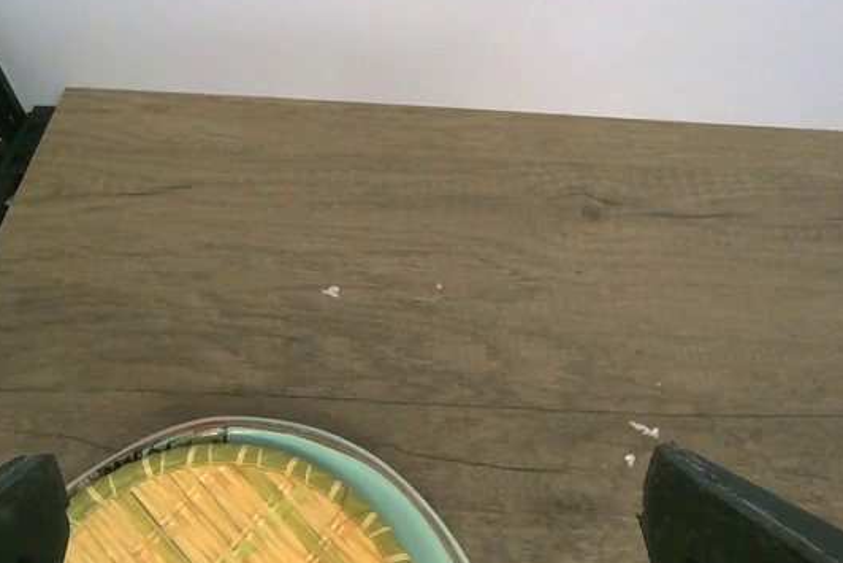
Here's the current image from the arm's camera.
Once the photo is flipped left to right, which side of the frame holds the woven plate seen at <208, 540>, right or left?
right

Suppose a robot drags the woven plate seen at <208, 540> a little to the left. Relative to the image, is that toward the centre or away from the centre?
away from the centre

